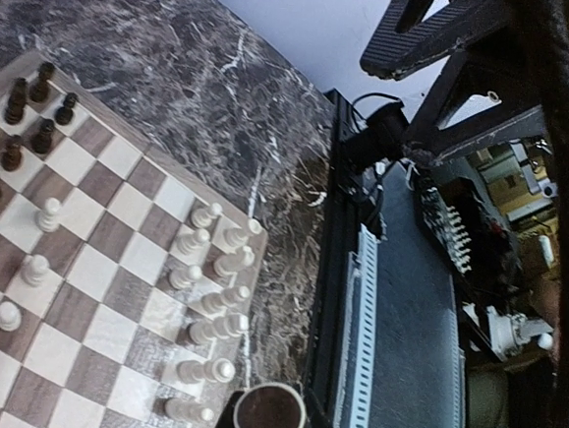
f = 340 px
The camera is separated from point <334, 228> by 47.4cm.
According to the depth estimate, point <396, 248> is 59.7cm from the camera.
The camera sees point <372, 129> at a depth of 51.8cm.
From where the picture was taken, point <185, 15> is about 43.6cm away.
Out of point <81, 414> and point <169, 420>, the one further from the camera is point <169, 420>.
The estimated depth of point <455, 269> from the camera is 80.0cm.
